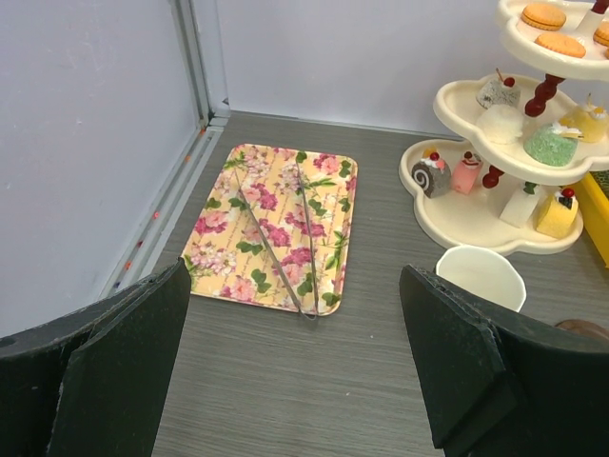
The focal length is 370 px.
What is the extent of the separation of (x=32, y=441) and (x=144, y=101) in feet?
1.892

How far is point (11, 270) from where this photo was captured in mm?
370

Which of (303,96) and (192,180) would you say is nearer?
(192,180)

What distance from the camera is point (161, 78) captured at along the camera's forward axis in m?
0.596

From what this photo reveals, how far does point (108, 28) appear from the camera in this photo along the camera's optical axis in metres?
0.461

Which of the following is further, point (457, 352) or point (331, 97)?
point (331, 97)

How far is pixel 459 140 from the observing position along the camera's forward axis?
69.2 cm

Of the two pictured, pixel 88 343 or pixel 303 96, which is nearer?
pixel 88 343

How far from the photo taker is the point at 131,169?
1.797 feet

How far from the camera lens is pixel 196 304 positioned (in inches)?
18.05

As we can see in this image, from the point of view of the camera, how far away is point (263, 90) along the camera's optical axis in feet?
2.337

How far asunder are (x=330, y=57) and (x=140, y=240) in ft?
1.440

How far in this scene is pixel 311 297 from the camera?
1.522 ft

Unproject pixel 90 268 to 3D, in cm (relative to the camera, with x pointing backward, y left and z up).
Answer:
(-48.5, 28.1, -4.9)

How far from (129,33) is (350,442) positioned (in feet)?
1.869

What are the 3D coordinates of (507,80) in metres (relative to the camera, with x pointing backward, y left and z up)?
(-0.503, -0.275, 0.204)

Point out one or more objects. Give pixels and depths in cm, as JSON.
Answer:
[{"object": "mug", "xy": [481, 276], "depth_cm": 38.3}]

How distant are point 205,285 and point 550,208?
483 mm
